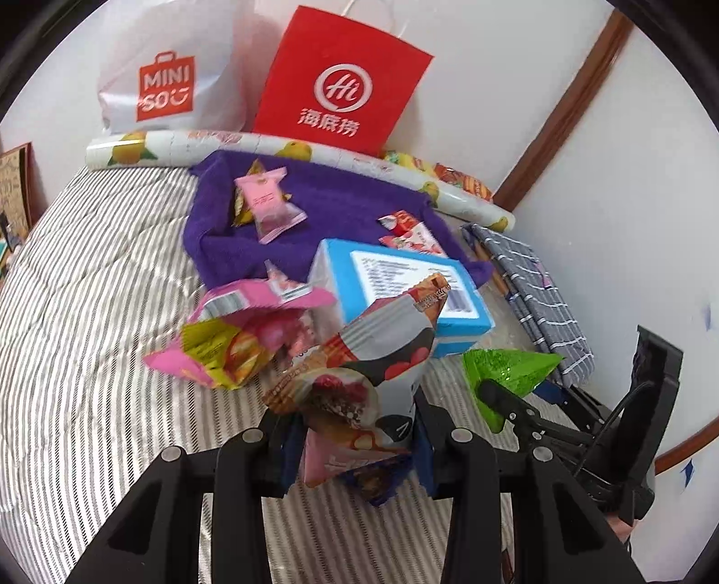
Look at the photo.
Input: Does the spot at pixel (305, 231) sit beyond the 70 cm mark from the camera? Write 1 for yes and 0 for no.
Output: 0
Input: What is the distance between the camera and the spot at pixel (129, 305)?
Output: 16.8 cm.
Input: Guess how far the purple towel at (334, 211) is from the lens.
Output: 36.5 cm.
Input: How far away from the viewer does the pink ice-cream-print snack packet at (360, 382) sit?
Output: 8.3 cm.
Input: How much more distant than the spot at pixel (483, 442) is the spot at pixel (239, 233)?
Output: 19.5 cm.
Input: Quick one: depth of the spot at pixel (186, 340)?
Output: 10.3 cm.
